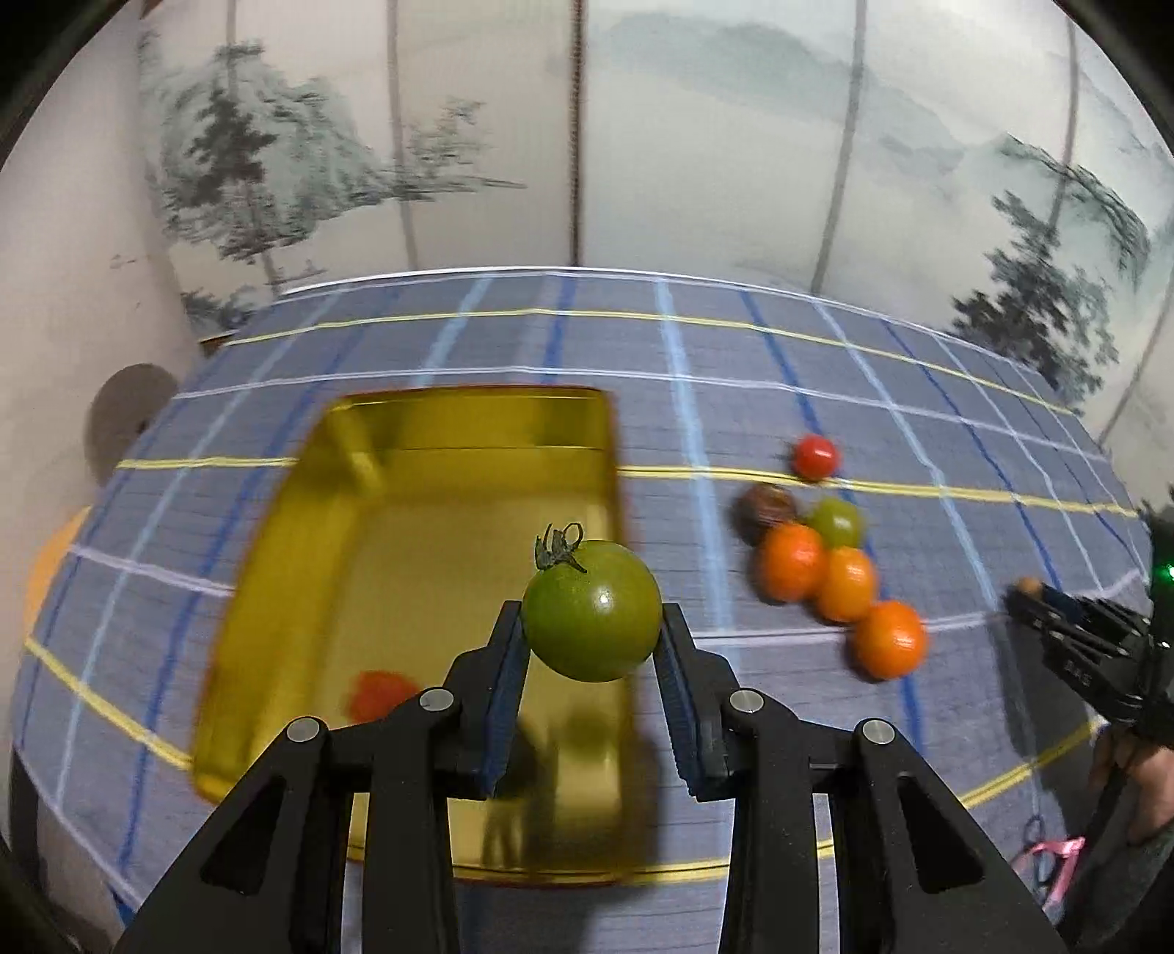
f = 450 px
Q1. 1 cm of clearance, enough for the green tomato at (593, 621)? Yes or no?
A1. No

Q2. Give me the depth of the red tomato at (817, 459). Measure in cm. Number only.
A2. 26

